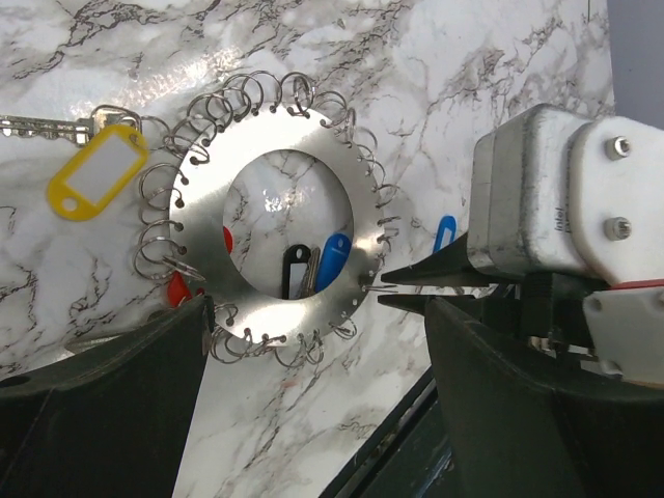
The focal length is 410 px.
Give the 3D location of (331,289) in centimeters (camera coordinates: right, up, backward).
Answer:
(-0.2, -2.3, -25.8)

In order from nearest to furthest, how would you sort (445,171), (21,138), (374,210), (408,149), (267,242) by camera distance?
(21,138), (267,242), (374,210), (408,149), (445,171)

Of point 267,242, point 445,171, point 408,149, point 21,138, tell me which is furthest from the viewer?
point 445,171

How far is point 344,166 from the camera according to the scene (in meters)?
0.267

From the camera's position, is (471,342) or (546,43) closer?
(471,342)

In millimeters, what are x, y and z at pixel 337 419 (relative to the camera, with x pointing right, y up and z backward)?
(2, -118, -289)

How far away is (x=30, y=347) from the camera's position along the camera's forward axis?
0.553 ft

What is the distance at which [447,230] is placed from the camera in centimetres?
34.7

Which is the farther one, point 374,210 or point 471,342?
point 374,210

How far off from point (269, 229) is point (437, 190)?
0.163m

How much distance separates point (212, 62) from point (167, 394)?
168mm

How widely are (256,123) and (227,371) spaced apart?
140 millimetres

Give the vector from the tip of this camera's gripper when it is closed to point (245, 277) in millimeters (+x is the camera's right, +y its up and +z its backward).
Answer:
(-44, 5, -82)

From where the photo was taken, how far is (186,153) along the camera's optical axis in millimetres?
202

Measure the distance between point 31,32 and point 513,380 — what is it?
207 millimetres

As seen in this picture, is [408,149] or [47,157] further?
[408,149]

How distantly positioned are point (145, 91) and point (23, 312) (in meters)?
0.110

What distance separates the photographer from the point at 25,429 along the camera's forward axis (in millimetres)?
60

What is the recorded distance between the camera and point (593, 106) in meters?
0.548

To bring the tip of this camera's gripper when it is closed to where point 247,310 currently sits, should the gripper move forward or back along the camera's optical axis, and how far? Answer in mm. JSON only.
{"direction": "forward", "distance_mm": 73}

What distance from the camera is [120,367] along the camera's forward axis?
8.6 centimetres

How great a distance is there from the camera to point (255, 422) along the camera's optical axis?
245 millimetres

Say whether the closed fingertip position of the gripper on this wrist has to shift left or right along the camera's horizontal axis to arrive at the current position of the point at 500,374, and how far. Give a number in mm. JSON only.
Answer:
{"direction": "right", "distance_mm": 40}

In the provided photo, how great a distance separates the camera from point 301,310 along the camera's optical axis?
24.4 centimetres

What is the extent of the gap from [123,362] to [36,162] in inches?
4.87

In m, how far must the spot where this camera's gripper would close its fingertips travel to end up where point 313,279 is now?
0.106

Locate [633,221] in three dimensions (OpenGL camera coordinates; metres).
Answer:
(0.070, 0.008, -0.094)
